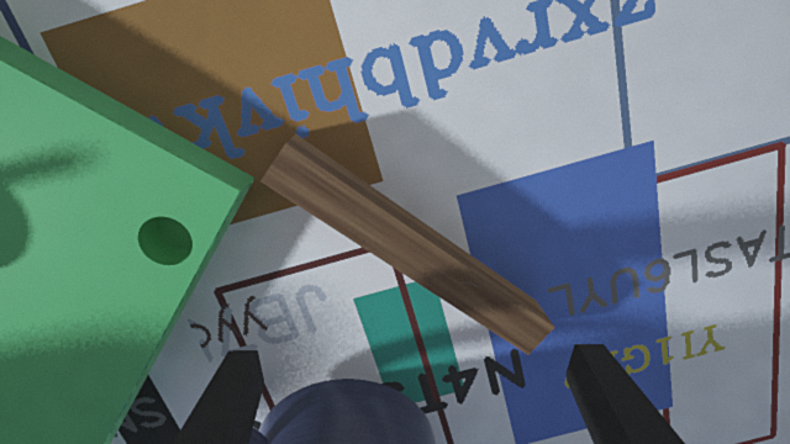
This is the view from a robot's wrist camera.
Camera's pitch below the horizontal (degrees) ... 70 degrees
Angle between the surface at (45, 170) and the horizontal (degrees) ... 0 degrees
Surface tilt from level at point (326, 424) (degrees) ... 88 degrees
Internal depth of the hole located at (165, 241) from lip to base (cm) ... 1.5 centimetres
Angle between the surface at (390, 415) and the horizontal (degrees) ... 88 degrees
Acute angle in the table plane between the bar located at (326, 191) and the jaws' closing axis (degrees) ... 36 degrees
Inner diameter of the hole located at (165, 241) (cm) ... 1.8 centimetres
